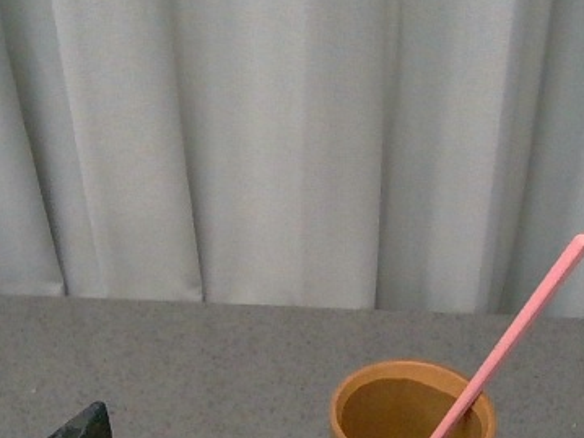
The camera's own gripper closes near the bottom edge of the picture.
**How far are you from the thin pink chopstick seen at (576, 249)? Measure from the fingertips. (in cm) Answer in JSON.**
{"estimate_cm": 22.6}

